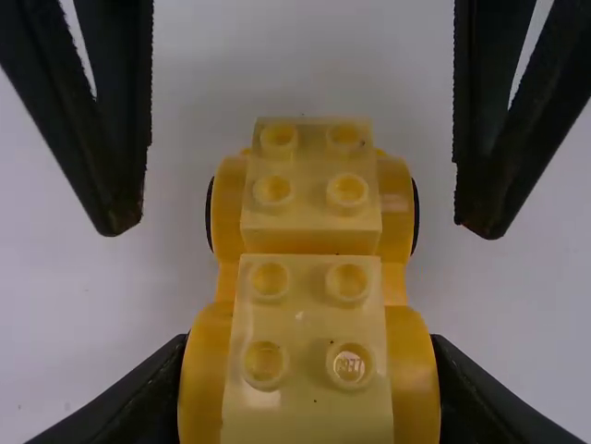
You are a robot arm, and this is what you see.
[INFO] the spot at (531, 378) camera distance: 4.0 inches
[INFO] the spot at (485, 351) depth estimate: 4.2 inches
[INFO] the spot at (256, 334) to the spot at (254, 196) dist: 1.2 inches
[INFO] camera range to the spot at (115, 43): 3.2 inches
[INFO] the spot at (214, 240) ↔ the spot at (531, 378) distance: 3.9 inches
[INFO] 3D dist the spot at (115, 43) to the spot at (129, 294): 2.9 inches
[INFO] camera range to the spot at (214, 240): 3.8 inches
[INFO] closest between the spot at (129, 294) and the spot at (256, 334): the spot at (256, 334)
